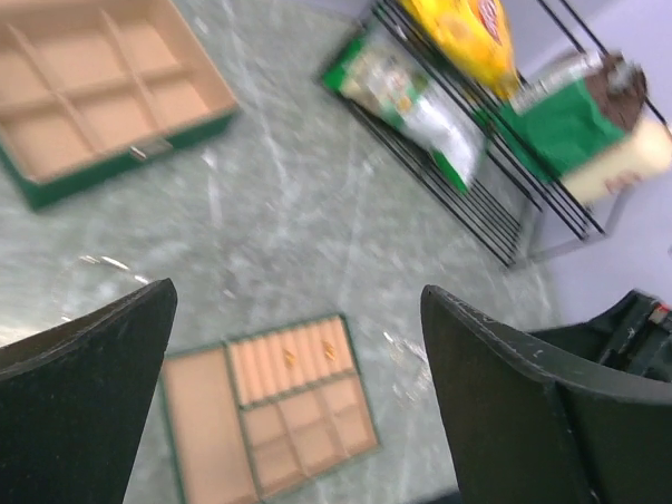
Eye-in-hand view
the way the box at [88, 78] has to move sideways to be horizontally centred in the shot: right.
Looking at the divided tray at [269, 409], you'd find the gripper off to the right in this shot.
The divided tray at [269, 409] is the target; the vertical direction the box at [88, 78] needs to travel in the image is down.
